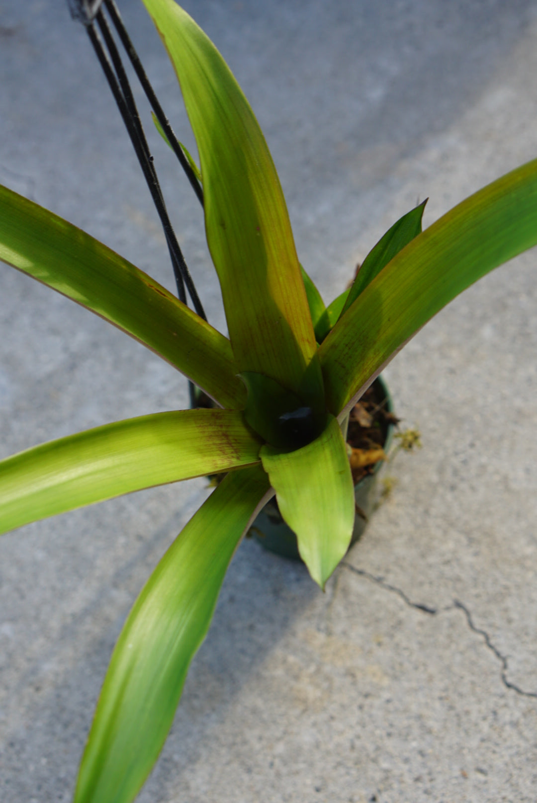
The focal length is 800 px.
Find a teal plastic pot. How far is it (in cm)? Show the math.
Position in the image: (362, 495)
Edge pixels: (269, 550), (393, 428)
Size in pixels = sqrt((393 - 269)**2 + (550 - 428)**2) = 174 px
Actual size ~ 13.8 cm
Depth = focal length * actual size / size in pixels = 800 * 13.8 / 174 = 63.4 cm
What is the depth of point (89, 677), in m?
0.679
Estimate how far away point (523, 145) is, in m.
0.904
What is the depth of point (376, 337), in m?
0.433
